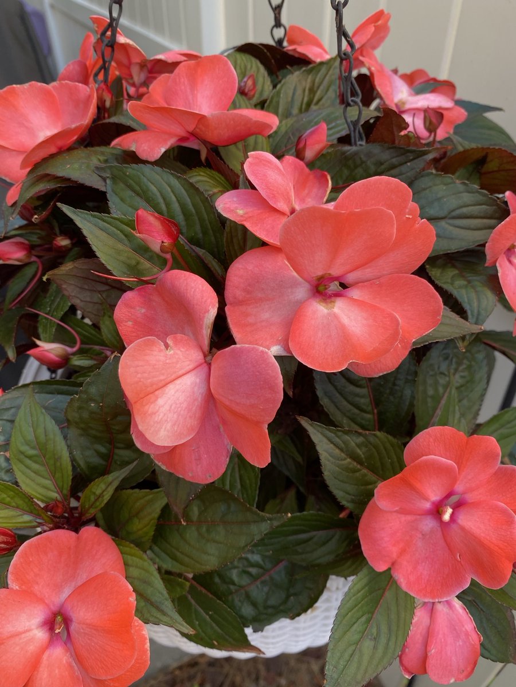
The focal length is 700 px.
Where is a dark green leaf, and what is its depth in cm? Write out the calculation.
Position in the image: (208, 531)
Edges: (152, 550), (281, 516)
Size in pixels = √((281 − 152)² + (550 − 516)²) = 133 px
Physical size ≈ 4.7 cm
Depth = focal length × physical size ÷ size in pixels = 700 × 4.7 ÷ 133 = 24.7 cm
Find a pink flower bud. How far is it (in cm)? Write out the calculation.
Position in the image: (51, 354)
Edges: (27, 350), (69, 358)
Size in pixels = √((69 − 27)² + (358 − 350)²) = 43 px
Physical size ≈ 1.7 cm
Depth = focal length × physical size ÷ size in pixels = 700 × 1.7 ÷ 43 = 27.7 cm
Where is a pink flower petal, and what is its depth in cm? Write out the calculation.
Position in the image: (247, 398)
Edges: (240, 346), (255, 464)
Size in pixels = √((255 − 240)² + (464 − 346)²) = 119 px
Physical size ≈ 3.3 cm
Depth = focal length × physical size ÷ size in pixels = 700 × 3.3 ÷ 119 = 19.4 cm
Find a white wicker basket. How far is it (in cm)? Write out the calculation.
Position in the image: (276, 631)
Edges: (151, 638), (334, 616)
Size in pixels = √((334 − 151)² + (638 − 616)²) = 184 px
Physical size ≈ 8.5 cm
Depth = focal length × physical size ÷ size in pixels = 700 × 8.5 ÷ 184 = 32.3 cm
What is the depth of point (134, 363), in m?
0.191
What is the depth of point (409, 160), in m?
0.266
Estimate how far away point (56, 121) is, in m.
0.294
